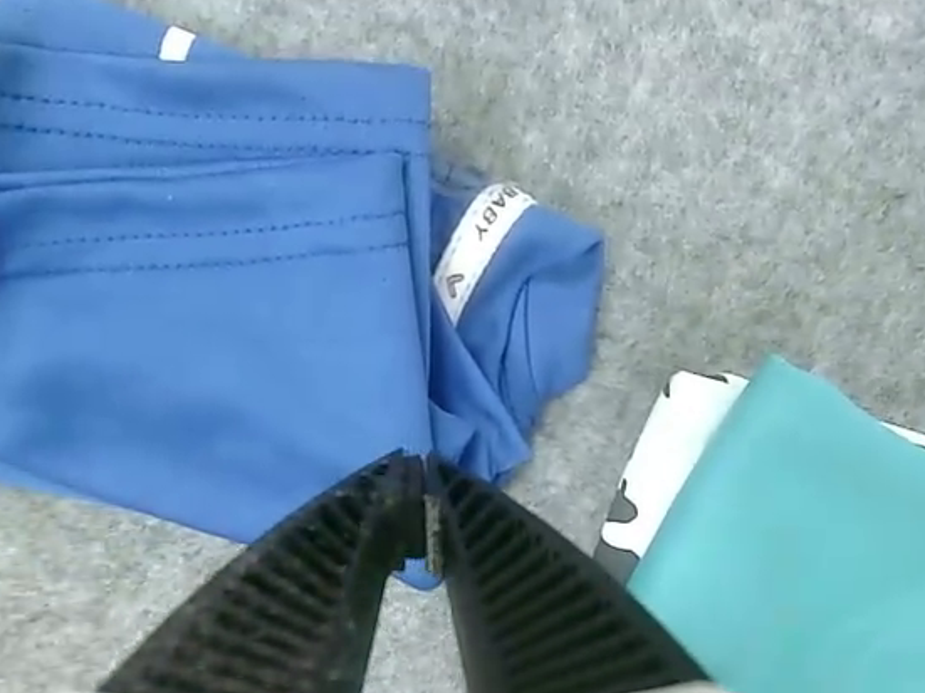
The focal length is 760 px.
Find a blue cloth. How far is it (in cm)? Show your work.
Pixel: (197, 324)
Opposite edges: (194, 527), (296, 62)
Apparent size = √((296 - 194)² + (527 - 62)²) = 476 px
Actual size ≈ 10.6 cm
Distance from the camera = focal length · actual size / apparent size = 760 · 10.6 / 476 = 16.9 cm
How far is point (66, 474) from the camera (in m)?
0.176
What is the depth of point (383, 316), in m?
0.162
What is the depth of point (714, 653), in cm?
17.1
